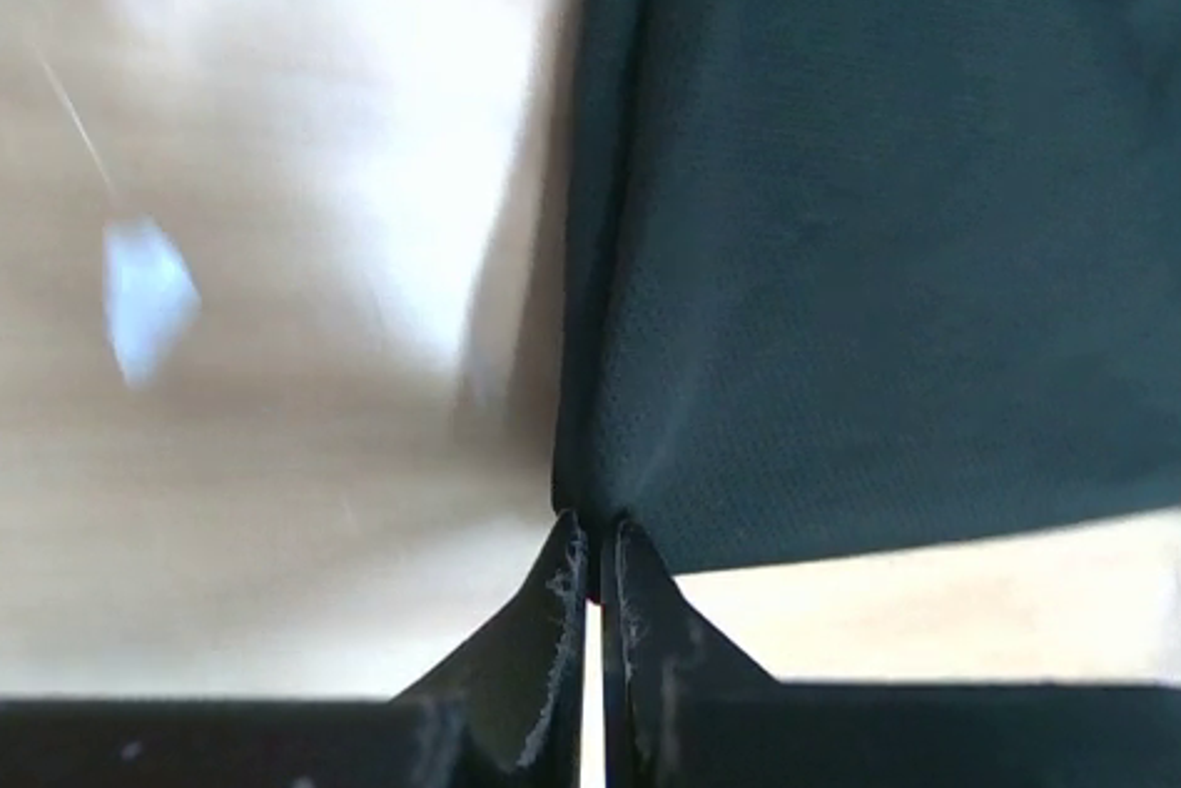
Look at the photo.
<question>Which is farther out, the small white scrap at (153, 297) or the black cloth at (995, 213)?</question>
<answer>the black cloth</answer>
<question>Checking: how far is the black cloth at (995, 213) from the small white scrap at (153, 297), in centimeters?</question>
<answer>14.4 cm</answer>
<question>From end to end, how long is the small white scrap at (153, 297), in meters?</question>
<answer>0.018 m</answer>
